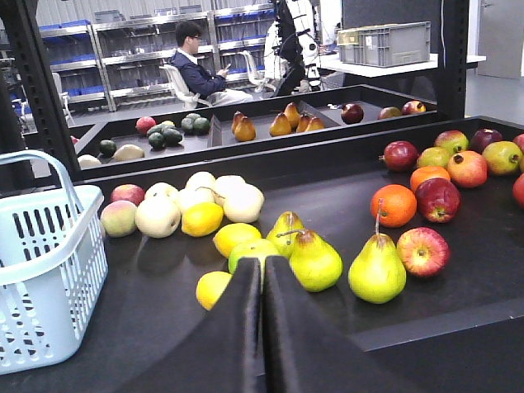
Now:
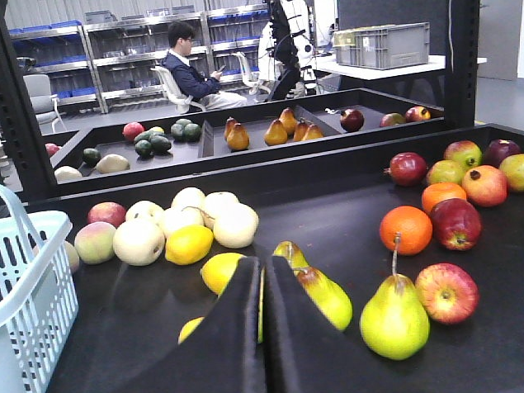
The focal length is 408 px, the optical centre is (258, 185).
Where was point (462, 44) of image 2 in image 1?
[453, 42]
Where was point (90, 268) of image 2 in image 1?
[114, 241]
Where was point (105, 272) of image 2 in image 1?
[128, 244]
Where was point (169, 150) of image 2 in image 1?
[180, 142]
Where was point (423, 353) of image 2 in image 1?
[402, 300]
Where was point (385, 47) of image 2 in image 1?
[387, 45]
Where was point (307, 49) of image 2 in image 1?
[311, 48]
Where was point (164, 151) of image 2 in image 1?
[175, 143]
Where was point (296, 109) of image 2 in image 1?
[300, 104]
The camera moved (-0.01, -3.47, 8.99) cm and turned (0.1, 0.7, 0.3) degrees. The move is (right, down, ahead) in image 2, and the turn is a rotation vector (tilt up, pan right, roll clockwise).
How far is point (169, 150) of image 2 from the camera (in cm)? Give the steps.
Match in image 1: (180, 142)
Lens distortion: small
With the camera's turn undone = (180, 142) rotated by (-0.1, -0.7, -0.3) degrees = (175, 143)
Parallax in y = 143 - 150 = -7 px, too small to triangulate
Estimated depth ≈ 146.1 cm
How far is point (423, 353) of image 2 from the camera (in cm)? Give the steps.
Match in image 1: (402, 300)
Lens distortion: small
With the camera's turn undone = (402, 300) rotated by (-0.1, -0.7, -0.3) degrees = (397, 300)
Parallax in y = 300 - 353 = -53 px
Pixels from centre = 300 - 185 = 115 px
Depth = (focal length × move down - pixels from centre × move ahead) / parallax = (408 × (-3.47) - 115 × 8.99) / (-53) = (-1415.76 - 1033.85) / (-53) = -2449.61 / (-53) = 46.2 cm
